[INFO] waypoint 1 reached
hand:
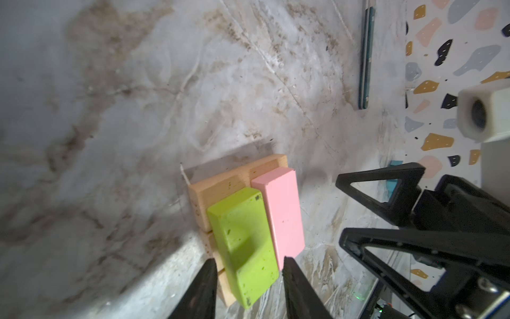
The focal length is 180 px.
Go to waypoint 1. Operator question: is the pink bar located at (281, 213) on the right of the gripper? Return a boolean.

True

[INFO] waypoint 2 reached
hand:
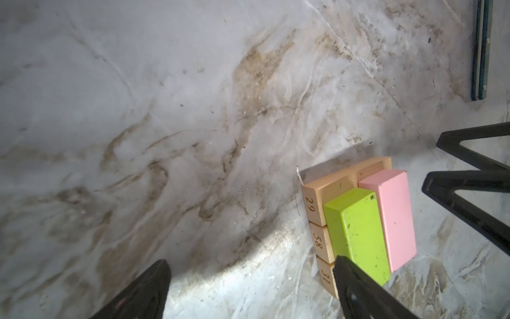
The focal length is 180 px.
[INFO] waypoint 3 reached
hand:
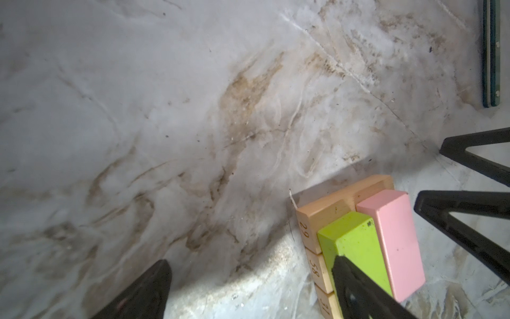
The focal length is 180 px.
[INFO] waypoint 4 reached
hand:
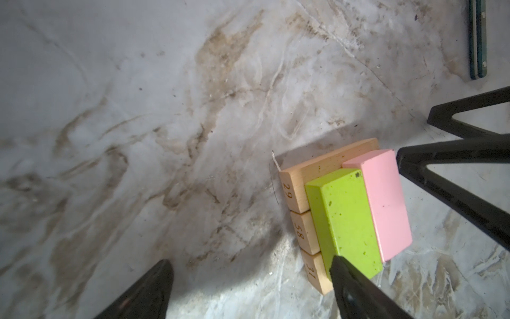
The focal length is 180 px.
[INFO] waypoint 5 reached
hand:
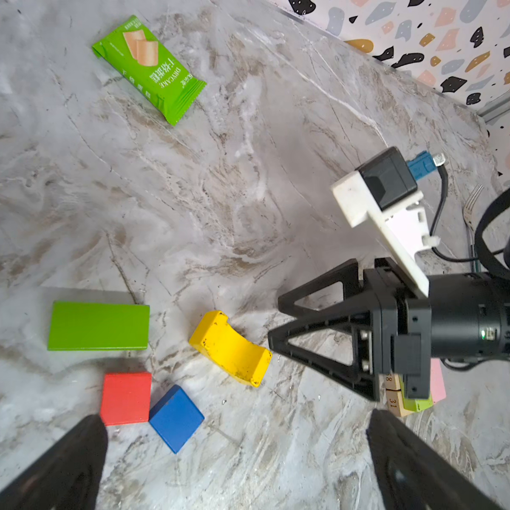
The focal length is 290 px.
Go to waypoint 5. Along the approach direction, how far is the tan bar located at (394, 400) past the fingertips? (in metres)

Around 0.159 metres.

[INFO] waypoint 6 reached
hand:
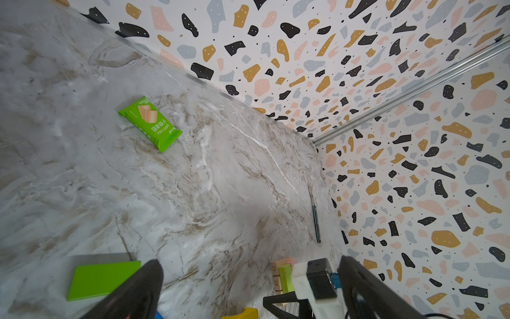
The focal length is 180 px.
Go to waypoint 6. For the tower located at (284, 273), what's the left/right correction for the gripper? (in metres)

0.073 metres right.

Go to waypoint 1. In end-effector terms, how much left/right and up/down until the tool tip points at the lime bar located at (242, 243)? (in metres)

0.004 metres left, 0.008 metres up.

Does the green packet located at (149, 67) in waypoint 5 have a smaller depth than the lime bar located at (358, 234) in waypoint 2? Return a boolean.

False

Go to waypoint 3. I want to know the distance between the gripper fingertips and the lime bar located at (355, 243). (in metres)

Around 0.060 metres.

